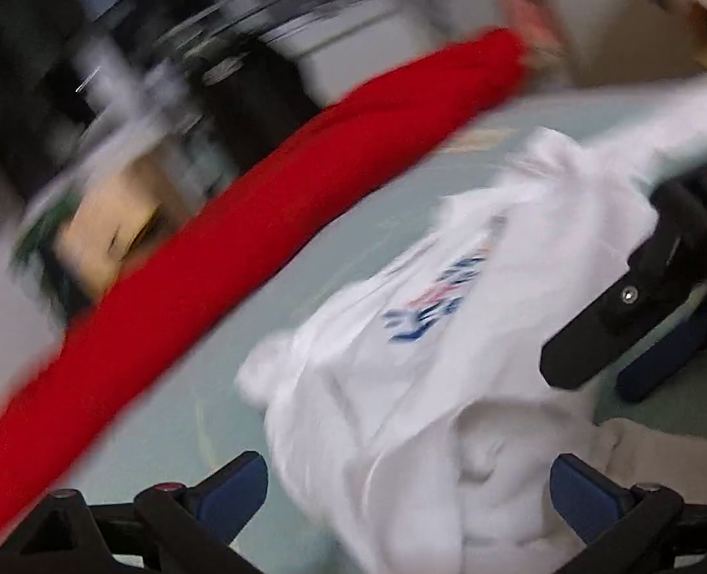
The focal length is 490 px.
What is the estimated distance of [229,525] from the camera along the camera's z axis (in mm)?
109

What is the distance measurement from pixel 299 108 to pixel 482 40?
4.262ft

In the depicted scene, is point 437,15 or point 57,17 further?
point 437,15

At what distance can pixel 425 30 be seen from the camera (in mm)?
2354

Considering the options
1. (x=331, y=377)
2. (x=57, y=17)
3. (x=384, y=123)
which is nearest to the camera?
(x=331, y=377)

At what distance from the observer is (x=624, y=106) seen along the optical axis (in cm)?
55.3

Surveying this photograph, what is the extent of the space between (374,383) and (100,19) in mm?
2226

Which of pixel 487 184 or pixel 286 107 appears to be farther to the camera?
pixel 286 107

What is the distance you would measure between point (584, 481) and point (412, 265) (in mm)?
339

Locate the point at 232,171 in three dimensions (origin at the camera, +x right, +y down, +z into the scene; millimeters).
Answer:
(-411, -391, 1572)

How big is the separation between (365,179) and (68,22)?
1.688 meters

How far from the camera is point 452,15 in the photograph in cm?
211.9

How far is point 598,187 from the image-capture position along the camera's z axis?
37.0cm

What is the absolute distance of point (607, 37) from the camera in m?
1.434

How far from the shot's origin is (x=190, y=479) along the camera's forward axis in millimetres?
382

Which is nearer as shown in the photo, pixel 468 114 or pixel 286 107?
pixel 468 114

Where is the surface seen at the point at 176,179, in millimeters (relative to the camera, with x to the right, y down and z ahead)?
(-754, -466, 1938)

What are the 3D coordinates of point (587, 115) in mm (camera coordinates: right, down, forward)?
(313, -247, 587)

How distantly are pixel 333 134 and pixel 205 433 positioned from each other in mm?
544

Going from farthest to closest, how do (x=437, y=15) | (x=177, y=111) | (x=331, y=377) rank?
(x=437, y=15) > (x=177, y=111) > (x=331, y=377)

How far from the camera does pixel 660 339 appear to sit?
0.662 feet

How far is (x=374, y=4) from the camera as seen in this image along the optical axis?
2468mm

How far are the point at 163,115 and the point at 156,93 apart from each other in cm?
10.9
